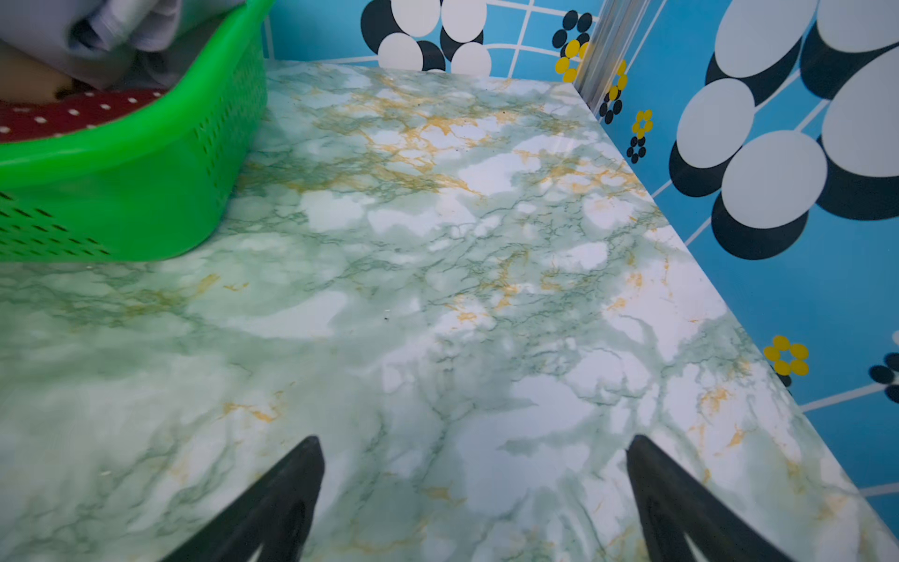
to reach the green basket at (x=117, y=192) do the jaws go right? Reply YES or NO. NO
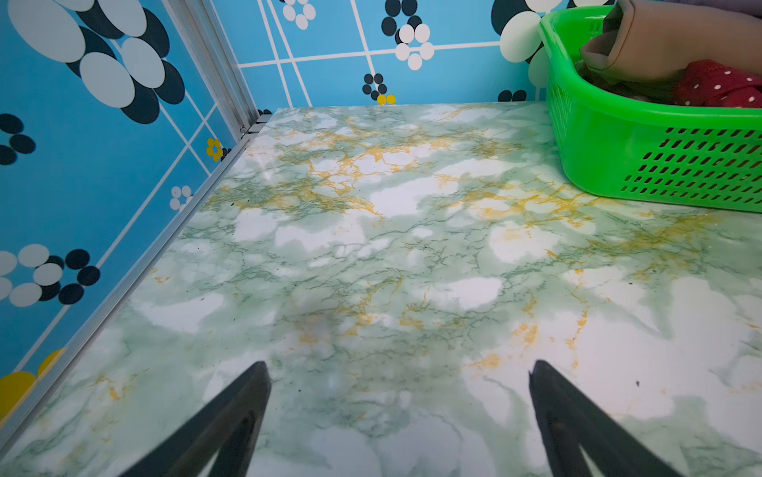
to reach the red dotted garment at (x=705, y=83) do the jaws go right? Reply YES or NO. YES
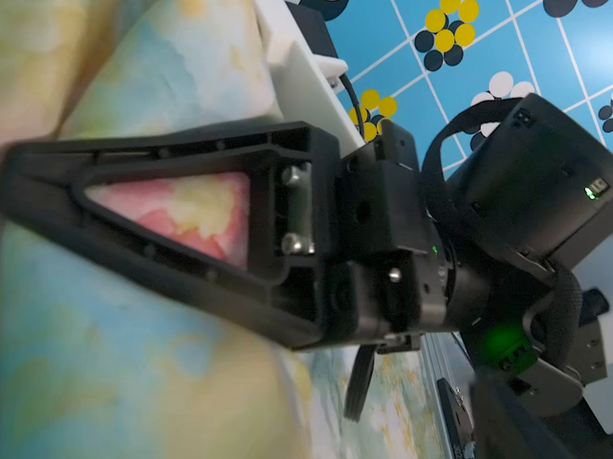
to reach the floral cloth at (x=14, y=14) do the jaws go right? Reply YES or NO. NO
